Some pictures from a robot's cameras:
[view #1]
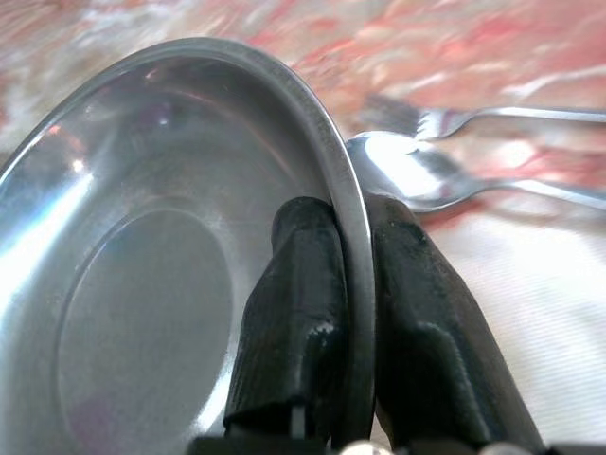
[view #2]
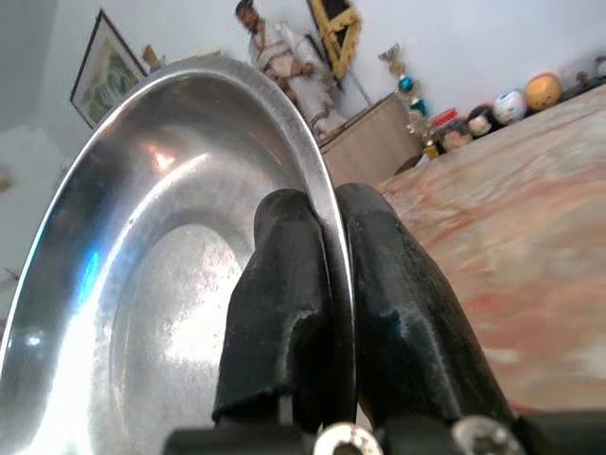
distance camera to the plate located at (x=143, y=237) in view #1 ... 15.8 centimeters
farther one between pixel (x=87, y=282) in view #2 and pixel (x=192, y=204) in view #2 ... Pixel (x=87, y=282) in view #2
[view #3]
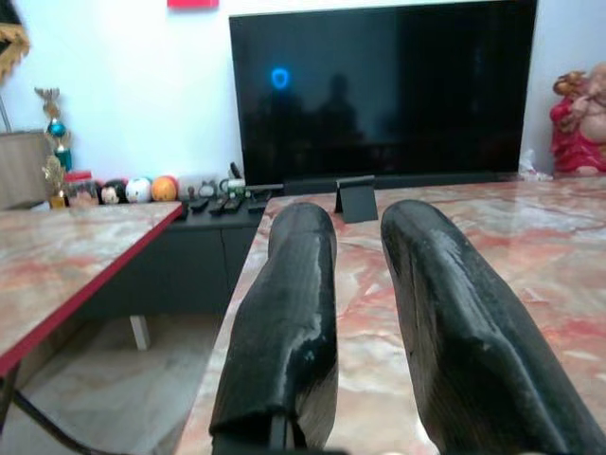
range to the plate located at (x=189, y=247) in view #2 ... 15.9 centimeters
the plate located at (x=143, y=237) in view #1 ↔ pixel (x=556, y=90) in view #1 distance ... 19.8 centimeters
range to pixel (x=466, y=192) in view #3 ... 96.6 centimeters
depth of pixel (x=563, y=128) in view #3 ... 142.3 centimeters
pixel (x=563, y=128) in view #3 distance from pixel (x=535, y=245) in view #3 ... 110.9 centimeters
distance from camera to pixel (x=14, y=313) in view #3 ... 45.9 centimeters
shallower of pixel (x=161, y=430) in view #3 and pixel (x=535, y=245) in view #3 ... Pixel (x=535, y=245) in view #3
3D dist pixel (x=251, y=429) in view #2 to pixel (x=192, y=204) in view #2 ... 11.3 centimeters
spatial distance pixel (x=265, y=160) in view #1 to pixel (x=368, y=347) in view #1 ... 7.9 centimeters
